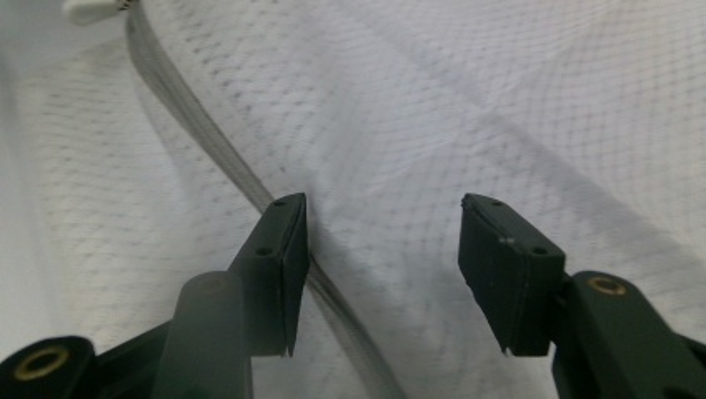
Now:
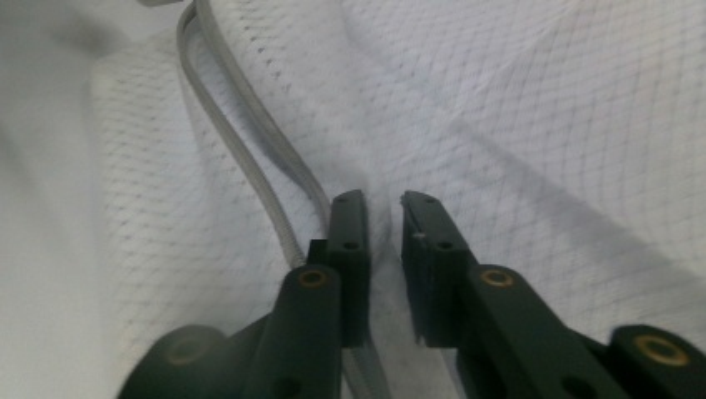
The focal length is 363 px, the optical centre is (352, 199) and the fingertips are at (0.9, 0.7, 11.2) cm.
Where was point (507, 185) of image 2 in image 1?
[536, 174]
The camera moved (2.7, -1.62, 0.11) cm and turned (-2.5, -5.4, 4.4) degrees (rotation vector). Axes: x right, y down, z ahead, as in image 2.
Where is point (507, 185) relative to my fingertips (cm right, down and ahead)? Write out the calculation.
Match in image 1: (536, 174)
Lens distortion: small
With the camera's turn undone = (536, 174) rotated by (2.5, 5.4, -4.4) degrees = (579, 140)
Disparity in x = 579 - 507 = 72 px
Pixels from centre = 579 - 352 = 227 px
Depth = (focal length * move right - pixels from centre * move ahead) / disparity = (363 * 2.7 - 227 * 0.11) / 72 = (980.1 - 24.97) / 72 = 955.13 / 72 = 13.3 cm
Right of the camera = (x - centre x) * depth / focal length = (507 - 352) * 13.3 / 363 = 5.7 cm
Down from the camera = (y - centre y) * depth / focal length = (185 - 199) * 13.3 / 363 = -0.5 cm
From the fingertips = (right, down, depth) - fingertips = (5.7, -0.5, 13.3) - (0.9, 0.7, 11.2) = (4.8, -1.2, 2.1) cm
Between the fingers? no
